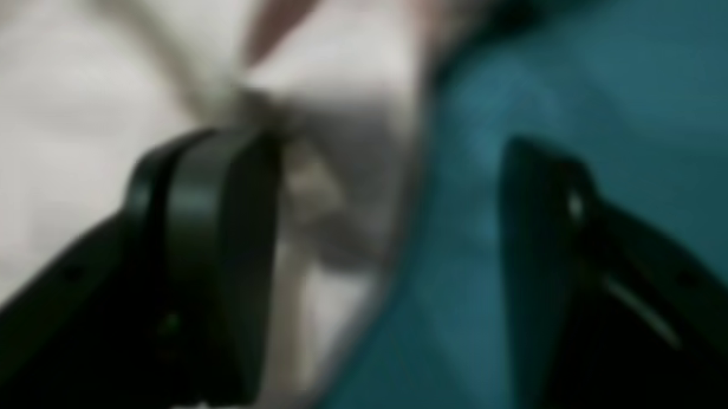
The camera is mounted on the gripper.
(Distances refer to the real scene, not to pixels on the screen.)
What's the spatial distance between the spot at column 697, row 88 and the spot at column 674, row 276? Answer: Around 0.047 metres.
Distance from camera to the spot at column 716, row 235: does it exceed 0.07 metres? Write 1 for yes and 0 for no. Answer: 1
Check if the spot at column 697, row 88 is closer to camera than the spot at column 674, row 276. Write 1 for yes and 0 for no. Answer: 0
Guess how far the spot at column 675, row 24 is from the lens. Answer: Around 0.108 metres.
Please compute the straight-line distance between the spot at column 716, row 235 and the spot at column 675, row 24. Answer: Around 0.036 metres.
